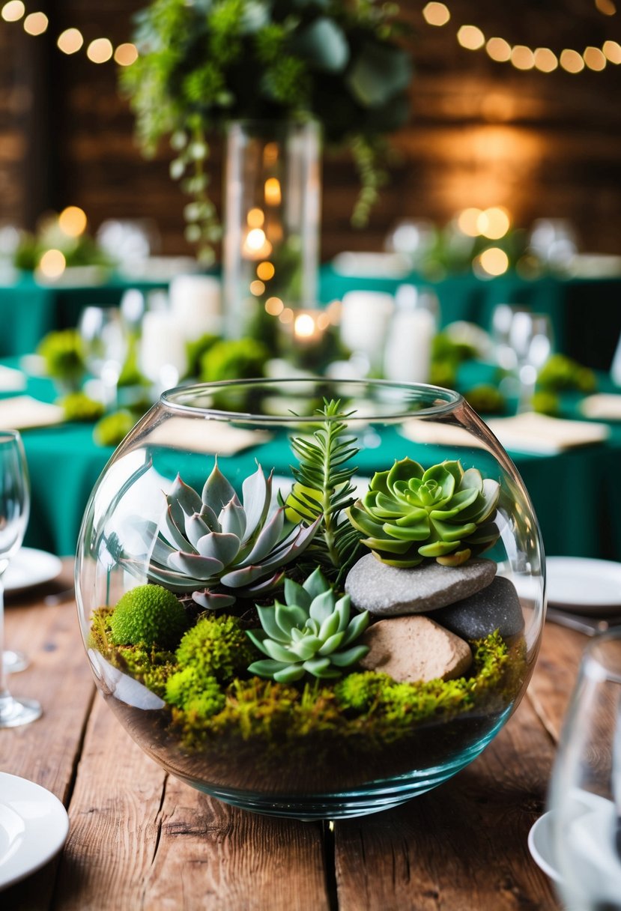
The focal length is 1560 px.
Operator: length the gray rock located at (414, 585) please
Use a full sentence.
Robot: Measured end to end, the gray rock located at (414, 585) is approximately 7.8 centimetres.
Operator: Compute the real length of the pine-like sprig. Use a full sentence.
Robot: In real life, the pine-like sprig is about 9.7 centimetres long.
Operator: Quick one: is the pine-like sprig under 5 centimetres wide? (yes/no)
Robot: Yes
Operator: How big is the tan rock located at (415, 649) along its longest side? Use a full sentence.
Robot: Taking its longest dimension, the tan rock located at (415, 649) measures about 5.8 centimetres.
